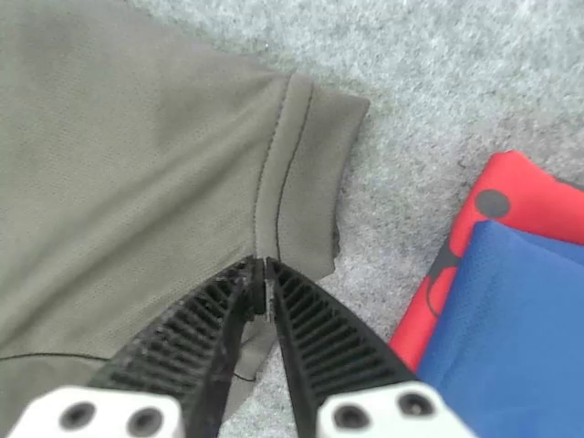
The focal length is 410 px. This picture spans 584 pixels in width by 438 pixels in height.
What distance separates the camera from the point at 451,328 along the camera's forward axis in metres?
0.13

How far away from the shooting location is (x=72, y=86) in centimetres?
12.9

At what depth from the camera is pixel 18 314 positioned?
0.15 meters

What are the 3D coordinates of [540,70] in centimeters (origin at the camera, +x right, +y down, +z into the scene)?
(8.1, -4.6, 13.2)

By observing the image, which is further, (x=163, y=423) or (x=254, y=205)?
(x=254, y=205)

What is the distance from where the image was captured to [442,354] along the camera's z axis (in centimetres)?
13.6

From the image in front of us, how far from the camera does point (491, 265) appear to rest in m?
0.13

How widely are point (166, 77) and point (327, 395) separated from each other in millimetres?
100

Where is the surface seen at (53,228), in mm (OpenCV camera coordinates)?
(-80, 5, 143)

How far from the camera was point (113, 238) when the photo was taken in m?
0.14

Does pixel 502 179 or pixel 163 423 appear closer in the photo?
pixel 163 423

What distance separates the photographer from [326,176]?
5.53 inches

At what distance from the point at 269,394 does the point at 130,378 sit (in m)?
0.12

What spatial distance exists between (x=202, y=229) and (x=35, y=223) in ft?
0.19

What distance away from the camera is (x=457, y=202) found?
150 millimetres

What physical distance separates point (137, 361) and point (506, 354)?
111 millimetres

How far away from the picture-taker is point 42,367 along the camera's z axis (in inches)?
6.50

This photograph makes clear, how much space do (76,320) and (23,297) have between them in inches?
0.79

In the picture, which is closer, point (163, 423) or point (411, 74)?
point (163, 423)

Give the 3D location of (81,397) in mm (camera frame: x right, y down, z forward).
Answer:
(-37, 33, 75)

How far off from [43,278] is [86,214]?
3.0 centimetres
